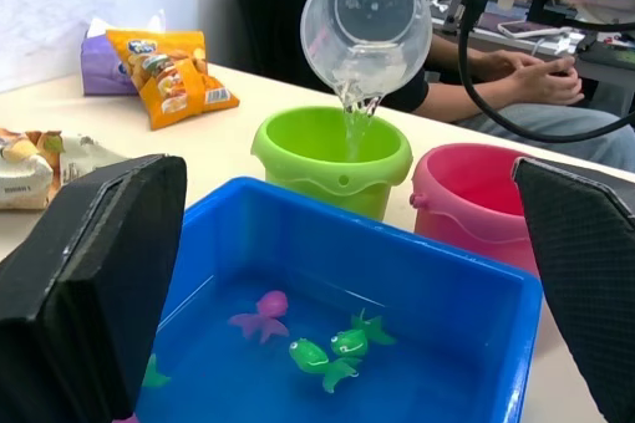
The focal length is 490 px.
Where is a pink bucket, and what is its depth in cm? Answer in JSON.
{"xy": [470, 209], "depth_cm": 29.1}
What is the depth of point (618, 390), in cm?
6.7
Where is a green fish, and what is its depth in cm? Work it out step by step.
Pixel: (313, 360)
Opposite edges: (290, 355), (346, 376)
Size in the image = sqrt((346 - 290)**2 + (376 - 355)**2) = 60 px
Real size ~ 3.3 cm
Depth = focal length * real size / size in the image = 490 * 3.3 / 60 = 26.9 cm
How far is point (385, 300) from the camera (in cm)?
28.9
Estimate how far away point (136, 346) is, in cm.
7.0
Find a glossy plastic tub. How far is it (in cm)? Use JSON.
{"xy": [437, 396], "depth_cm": 26.0}
